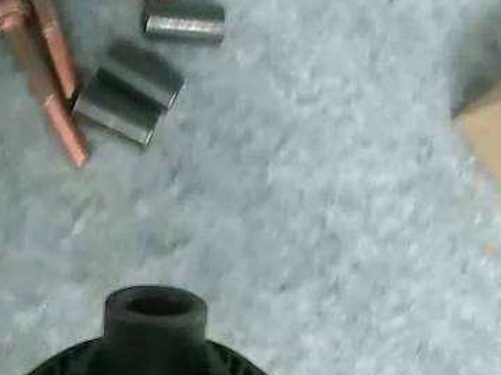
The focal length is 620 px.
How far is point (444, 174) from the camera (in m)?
0.294
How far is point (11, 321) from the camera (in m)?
0.259
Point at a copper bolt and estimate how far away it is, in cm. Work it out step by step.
Pixel: (9, 14)
Opposite edges: (1, 0), (83, 162)
Span in pixels = sqrt((83 - 1)**2 + (162 - 0)**2) = 182 px
True span ~ 7.3 cm
Distance from the camera = focal length * true span / span in pixels = 620 * 7.3 / 182 = 24.9 cm
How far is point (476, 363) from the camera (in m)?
0.290
